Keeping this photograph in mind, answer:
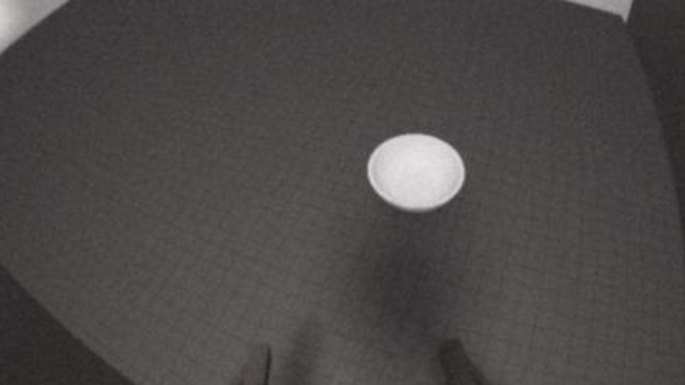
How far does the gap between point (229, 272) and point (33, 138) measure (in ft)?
1.475

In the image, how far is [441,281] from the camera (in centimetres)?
30.7

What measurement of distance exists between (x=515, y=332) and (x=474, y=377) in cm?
18.2

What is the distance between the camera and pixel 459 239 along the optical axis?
329mm

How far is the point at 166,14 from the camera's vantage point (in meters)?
0.692

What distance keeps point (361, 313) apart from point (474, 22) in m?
0.474

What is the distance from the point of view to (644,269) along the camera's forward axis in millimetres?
283

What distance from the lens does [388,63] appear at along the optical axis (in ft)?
1.624

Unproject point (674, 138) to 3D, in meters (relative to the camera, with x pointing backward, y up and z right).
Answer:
(-1.355, 0.222, 1.525)

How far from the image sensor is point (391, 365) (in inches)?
10.61

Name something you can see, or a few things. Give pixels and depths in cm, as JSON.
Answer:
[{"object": "bowl", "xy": [416, 172], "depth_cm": 37.3}]

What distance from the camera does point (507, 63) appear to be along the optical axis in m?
0.478

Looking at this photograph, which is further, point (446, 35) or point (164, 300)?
point (446, 35)

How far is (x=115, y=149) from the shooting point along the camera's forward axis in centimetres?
44.7

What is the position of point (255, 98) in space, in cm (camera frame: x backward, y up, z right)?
(-47.5, 11.6, -10.8)

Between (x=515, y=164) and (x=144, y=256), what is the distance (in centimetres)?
37.6
